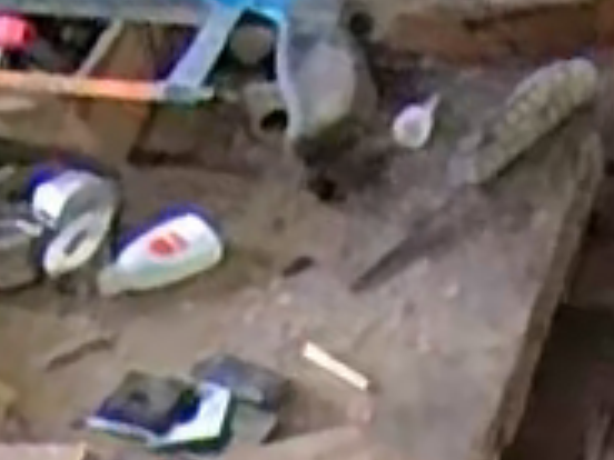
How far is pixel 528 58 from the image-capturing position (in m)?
1.054

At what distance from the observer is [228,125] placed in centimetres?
100.5

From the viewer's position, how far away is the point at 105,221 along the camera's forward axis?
3.161 ft

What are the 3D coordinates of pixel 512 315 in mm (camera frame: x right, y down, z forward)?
(97, 40, 906)

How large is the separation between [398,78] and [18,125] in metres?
0.208

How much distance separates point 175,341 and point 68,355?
0.169 ft

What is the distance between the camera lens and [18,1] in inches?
40.17

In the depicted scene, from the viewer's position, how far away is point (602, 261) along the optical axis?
141.7cm

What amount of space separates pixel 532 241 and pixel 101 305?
0.697 ft

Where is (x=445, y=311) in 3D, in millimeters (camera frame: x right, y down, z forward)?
(66, 39, 922)

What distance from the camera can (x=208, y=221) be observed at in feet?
3.147

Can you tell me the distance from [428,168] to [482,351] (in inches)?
5.41

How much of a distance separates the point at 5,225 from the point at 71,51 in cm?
11.6

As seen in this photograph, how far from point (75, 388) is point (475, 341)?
0.190 m

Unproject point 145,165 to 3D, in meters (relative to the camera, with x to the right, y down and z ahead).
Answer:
(-0.086, -0.034, 1.023)

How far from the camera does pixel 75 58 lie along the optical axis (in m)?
1.032

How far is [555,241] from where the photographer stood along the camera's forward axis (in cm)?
95.6

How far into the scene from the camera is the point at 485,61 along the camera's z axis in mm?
1050
